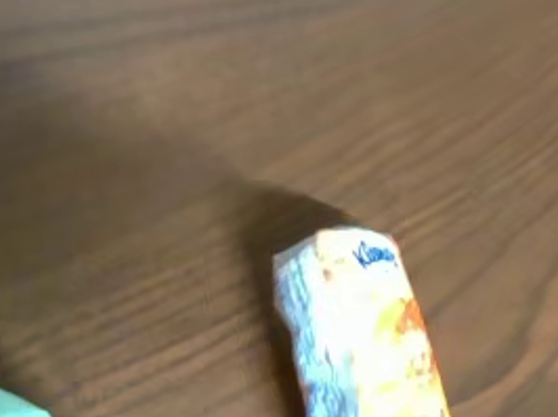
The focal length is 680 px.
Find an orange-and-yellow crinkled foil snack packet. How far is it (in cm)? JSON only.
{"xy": [376, 409], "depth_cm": 21.0}
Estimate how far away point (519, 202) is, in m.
0.323
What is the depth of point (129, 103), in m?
0.245
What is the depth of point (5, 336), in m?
0.200
